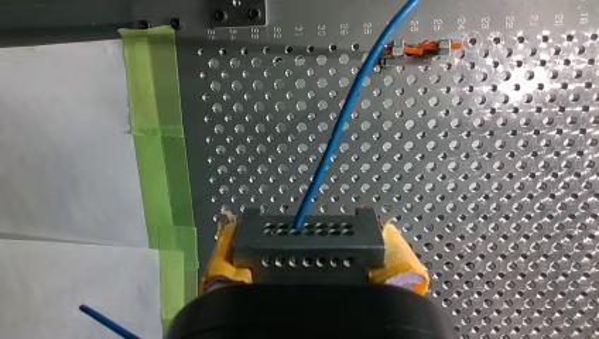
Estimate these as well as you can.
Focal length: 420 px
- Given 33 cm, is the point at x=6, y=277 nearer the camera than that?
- no
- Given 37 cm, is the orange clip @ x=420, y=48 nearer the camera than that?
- yes
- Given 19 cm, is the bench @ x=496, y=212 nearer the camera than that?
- no
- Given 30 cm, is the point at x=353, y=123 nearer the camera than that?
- no
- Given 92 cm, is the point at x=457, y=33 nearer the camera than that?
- yes
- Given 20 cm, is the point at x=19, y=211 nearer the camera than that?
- no
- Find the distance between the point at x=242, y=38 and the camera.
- 38.5 cm
